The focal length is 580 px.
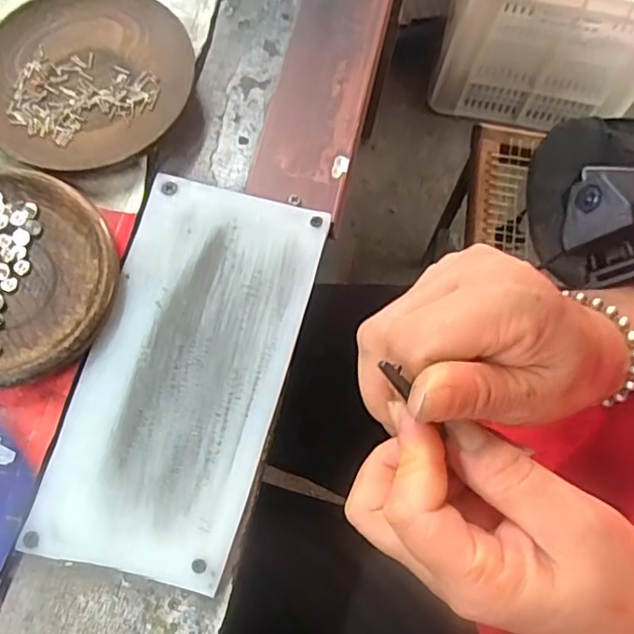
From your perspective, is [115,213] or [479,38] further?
[479,38]

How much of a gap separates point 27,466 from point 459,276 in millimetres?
204

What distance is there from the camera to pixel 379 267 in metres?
1.073

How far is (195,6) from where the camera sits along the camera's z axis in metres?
0.376

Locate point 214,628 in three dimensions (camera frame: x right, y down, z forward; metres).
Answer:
(-0.045, 0.137, 0.228)

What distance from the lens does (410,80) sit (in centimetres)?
124.3

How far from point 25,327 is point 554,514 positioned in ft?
0.810

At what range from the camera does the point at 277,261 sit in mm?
302

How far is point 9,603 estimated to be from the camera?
8.95 inches

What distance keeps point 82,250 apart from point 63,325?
0.041 meters

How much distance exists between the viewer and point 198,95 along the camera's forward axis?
1.170ft

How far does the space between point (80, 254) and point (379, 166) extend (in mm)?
927

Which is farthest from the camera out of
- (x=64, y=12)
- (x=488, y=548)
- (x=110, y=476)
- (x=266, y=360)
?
(x=64, y=12)

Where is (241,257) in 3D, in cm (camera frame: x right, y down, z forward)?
(-4.0, -2.6, 30.2)

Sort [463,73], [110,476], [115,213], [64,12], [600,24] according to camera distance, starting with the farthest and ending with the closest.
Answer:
[463,73]
[600,24]
[64,12]
[115,213]
[110,476]

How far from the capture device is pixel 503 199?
2.583 ft

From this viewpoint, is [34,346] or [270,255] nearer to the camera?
[34,346]

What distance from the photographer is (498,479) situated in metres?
0.204

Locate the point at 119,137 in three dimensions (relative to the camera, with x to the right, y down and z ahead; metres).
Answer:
(-0.107, -0.090, 0.328)

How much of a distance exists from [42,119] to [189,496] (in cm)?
22.1

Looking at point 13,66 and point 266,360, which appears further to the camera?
point 13,66

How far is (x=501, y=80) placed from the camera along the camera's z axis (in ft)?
3.786

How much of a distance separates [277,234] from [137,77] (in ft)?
0.400
